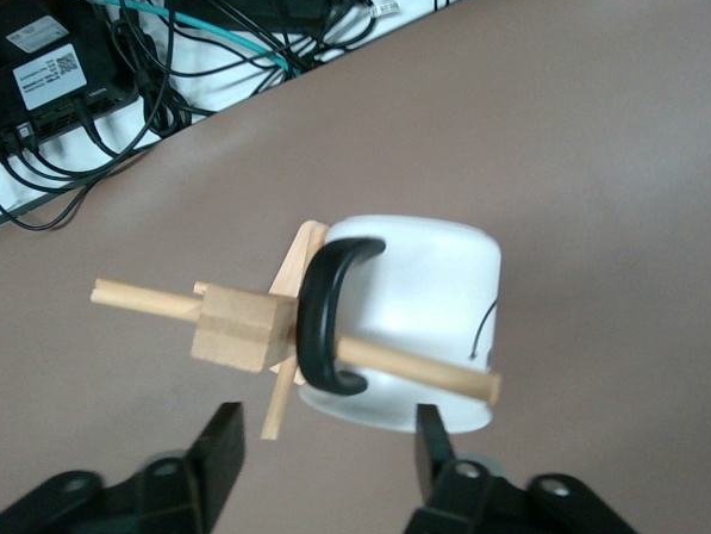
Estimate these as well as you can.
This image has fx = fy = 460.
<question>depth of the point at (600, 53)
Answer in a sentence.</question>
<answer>It's 50 cm away.</answer>
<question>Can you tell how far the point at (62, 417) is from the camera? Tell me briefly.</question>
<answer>Maybe 50 cm.</answer>
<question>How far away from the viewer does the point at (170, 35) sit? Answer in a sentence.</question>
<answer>I'd say 51 cm.</answer>
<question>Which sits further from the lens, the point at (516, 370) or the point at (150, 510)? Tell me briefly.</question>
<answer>The point at (516, 370).</answer>
